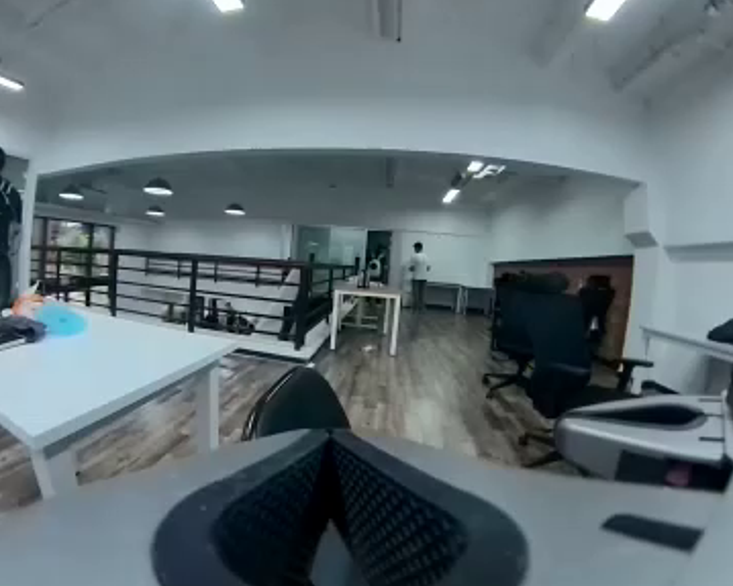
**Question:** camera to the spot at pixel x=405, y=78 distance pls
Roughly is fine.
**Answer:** About 2.7 metres.

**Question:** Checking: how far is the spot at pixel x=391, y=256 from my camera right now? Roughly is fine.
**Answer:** Somewhere near 6.1 metres.

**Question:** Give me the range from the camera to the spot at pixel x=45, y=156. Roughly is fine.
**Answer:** 3.1 metres from the camera.

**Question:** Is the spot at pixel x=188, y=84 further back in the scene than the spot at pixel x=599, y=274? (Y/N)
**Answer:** N

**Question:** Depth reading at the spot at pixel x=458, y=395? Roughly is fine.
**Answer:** I'd say 2.6 metres.

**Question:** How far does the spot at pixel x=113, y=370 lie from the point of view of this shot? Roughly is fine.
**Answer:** Close to 0.5 metres.

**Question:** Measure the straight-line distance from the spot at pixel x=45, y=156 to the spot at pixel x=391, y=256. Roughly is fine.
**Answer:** It's about 6.4 metres.

